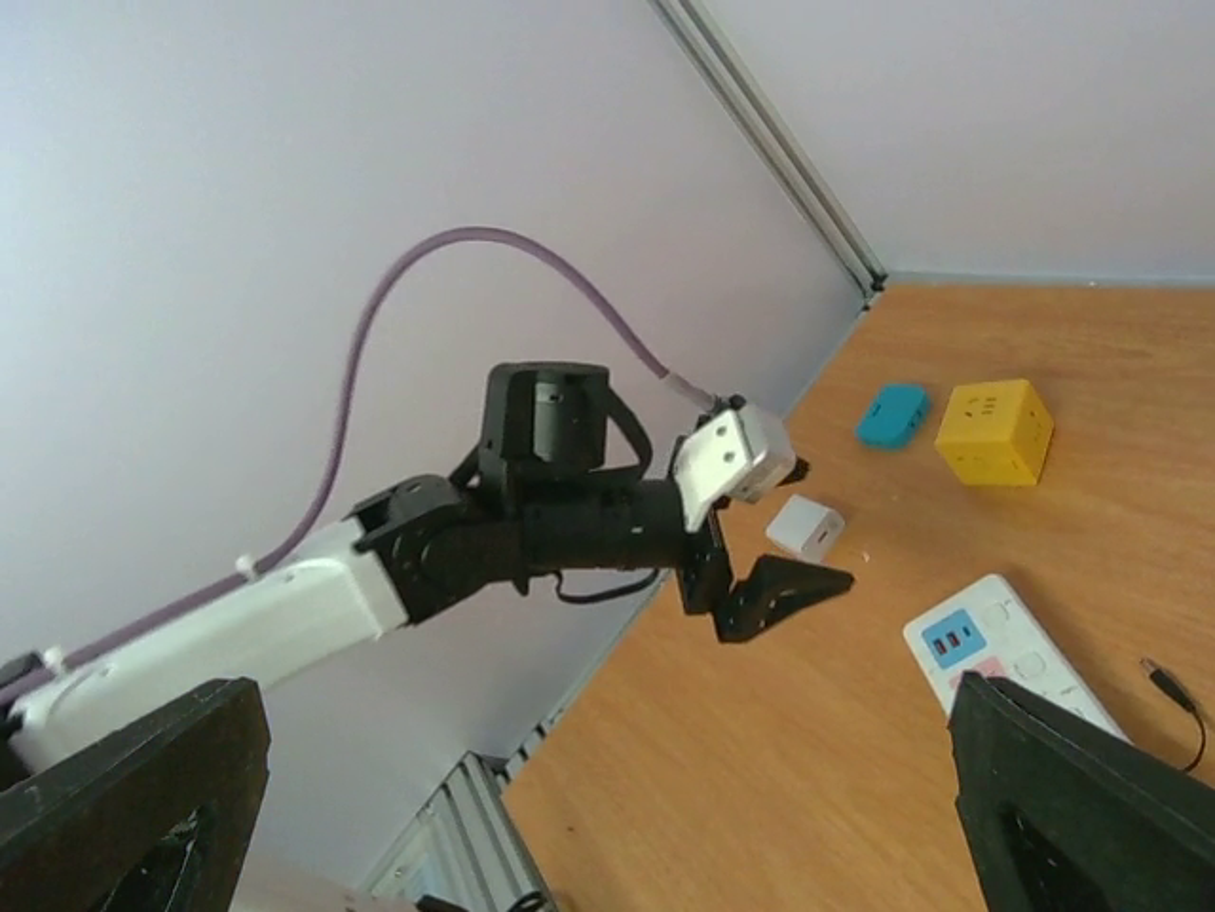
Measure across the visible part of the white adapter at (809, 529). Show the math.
Real span ≈ 5.4 cm
Opposite edges: (781, 510), (831, 544)
Span in the image = √((831 - 781)² + (544 - 510)²) = 60 px
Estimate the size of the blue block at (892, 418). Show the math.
Real span ≈ 6.8 cm
Opposite edges: (875, 445), (914, 386)
Span in the image = √((914 - 875)² + (445 - 386)²) = 71 px
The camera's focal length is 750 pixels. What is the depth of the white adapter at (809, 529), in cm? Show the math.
Distance = focal length × real span / span in the image = 750 × 5.4 / 60 = 67.5 cm
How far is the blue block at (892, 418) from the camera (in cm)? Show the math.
Distance = focal length × real span / span in the image = 750 × 6.8 / 71 = 71.8 cm
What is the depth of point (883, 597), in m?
0.597
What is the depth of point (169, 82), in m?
0.576
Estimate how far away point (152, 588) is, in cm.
65.9
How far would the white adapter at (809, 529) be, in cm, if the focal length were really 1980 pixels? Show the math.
Distance = focal length × real span / span in the image = 1980 × 5.4 / 60 = 178.2 cm
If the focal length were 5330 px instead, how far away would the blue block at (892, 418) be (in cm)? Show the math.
Distance = focal length × real span / span in the image = 5330 × 6.8 / 71 = 510.5 cm
